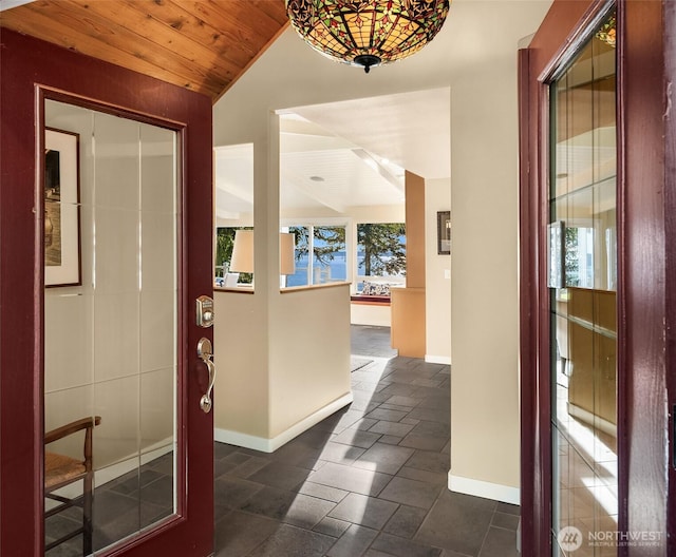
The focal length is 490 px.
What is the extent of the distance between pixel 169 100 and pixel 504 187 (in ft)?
5.89

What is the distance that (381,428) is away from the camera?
3.90 m

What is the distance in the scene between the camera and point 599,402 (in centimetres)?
113

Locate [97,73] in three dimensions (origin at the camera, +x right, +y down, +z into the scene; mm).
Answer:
(-794, -679, 1627)

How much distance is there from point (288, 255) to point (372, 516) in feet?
9.28

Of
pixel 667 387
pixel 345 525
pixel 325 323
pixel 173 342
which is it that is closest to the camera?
pixel 667 387

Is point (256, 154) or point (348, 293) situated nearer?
point (256, 154)

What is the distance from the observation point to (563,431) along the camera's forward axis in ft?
4.54

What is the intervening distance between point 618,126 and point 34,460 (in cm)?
174

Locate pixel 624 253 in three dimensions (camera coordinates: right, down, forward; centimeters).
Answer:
(49, -4, 84)

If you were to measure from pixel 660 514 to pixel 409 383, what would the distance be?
4644 mm

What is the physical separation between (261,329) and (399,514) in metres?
1.50

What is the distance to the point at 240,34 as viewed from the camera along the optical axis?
3074 millimetres

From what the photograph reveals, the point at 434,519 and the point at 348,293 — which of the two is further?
the point at 348,293

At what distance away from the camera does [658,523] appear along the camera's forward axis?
74cm

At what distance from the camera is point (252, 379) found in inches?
138

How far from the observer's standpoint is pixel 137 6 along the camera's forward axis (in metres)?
2.32

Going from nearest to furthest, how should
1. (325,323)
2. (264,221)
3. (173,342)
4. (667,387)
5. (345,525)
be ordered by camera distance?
(667,387) → (173,342) → (345,525) → (264,221) → (325,323)

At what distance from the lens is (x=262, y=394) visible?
346 cm

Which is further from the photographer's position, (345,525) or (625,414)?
(345,525)

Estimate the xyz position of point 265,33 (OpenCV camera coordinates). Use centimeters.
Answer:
(-48, -161, 324)

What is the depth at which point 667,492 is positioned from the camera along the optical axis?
2.37ft

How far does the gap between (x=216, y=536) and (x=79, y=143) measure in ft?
6.07
